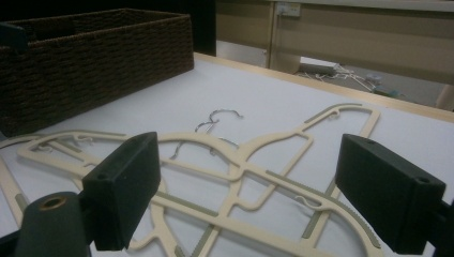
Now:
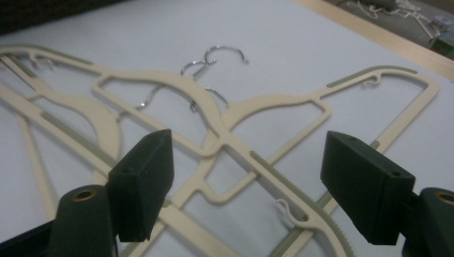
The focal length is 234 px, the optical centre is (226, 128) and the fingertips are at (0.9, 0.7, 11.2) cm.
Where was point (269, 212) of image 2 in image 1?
[292, 209]
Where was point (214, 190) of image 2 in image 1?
[247, 201]
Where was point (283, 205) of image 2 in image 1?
[301, 200]
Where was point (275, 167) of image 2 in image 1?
[287, 178]
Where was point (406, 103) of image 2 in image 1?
[362, 125]
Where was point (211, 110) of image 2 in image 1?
[227, 151]
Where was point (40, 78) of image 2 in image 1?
[84, 152]
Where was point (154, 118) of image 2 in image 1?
[186, 162]
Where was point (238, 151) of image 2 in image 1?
[257, 172]
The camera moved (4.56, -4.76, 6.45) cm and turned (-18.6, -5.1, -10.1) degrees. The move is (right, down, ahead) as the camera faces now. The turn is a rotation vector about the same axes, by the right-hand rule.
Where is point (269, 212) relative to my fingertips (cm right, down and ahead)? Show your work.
Match in image 1: (292, 209)
Lens distortion: small
With the camera's turn undone = (292, 209) rotated by (18.6, 5.1, 10.1) degrees = (302, 143)
Parallax in y = 143 - 212 = -69 px
Pixels from centre = 143 - 128 = 15 px
Depth = (focal length × move down - pixels from centre × move ahead) / parallax = (234 × (-4.76) - 15 × 6.45) / (-69) = (-1113.84 - 96.75) / (-69) = -1210.59 / (-69) = 17.5 cm
Right of the camera = (x - centre x) × depth / focal length = (269 - 226) × 17.5 / 234 = 3.2 cm
Down from the camera = (y - centre y) × depth / focal length = (212 - 128) × 17.5 / 234 = 6.3 cm
From the fingertips = (right, down, depth) - fingertips = (3.2, 6.3, 17.5) - (0.9, 0.7, 11.2) = (2.3, 5.6, 6.3) cm
Is that point where the fingertips would close? no
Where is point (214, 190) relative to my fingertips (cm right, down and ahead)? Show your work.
Match in image 1: (247, 201)
Lens distortion: small
With the camera's turn undone = (247, 201) rotated by (18.6, 5.1, 10.1) degrees = (261, 128)
Parallax in y = 128 - 190 = -62 px
Pixels from centre = 128 - 128 = 0 px
Depth = (focal length × move down - pixels from centre × move ahead) / parallax = (234 × (-4.76) - 0 × 6.45) / (-62) = (-1113.84 - 0) / (-62) = -1113.84 / (-62) = 18.0 cm
Right of the camera = (x - centre x) × depth / focal length = (214 - 226) × 18.0 / 234 = -0.9 cm
Down from the camera = (y - centre y) × depth / focal length = (190 - 128) × 18.0 / 234 = 4.8 cm
From the fingertips = (right, down, depth) - fingertips = (-0.9, 4.8, 18.0) - (0.9, 0.7, 11.2) = (-1.8, 4.1, 6.8) cm
Is that point where the fingertips would close? no
